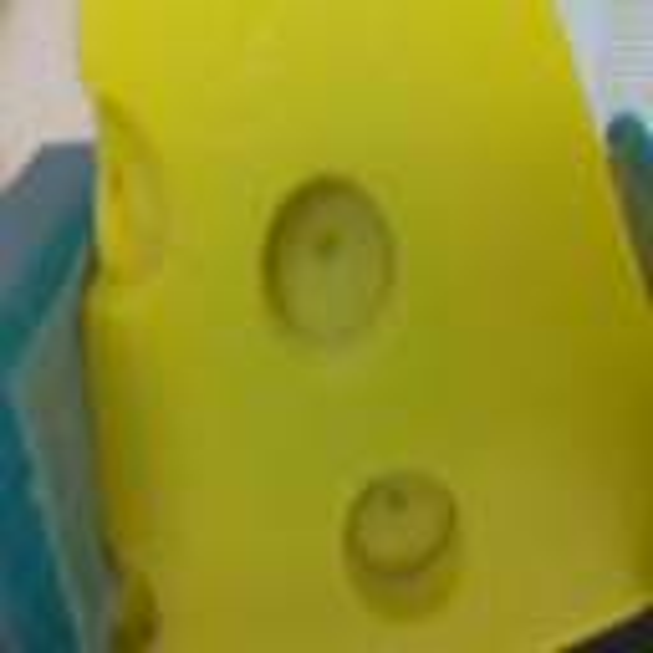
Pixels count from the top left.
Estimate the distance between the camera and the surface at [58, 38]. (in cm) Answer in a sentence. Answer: It's 22cm away.
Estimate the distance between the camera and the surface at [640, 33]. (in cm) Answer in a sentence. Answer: It's 24cm away.
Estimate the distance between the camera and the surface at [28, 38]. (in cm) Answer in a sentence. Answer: It's 22cm away.
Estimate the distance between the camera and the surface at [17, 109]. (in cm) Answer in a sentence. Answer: It's 22cm away.
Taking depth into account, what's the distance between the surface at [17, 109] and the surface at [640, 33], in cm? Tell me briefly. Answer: 23cm or so.
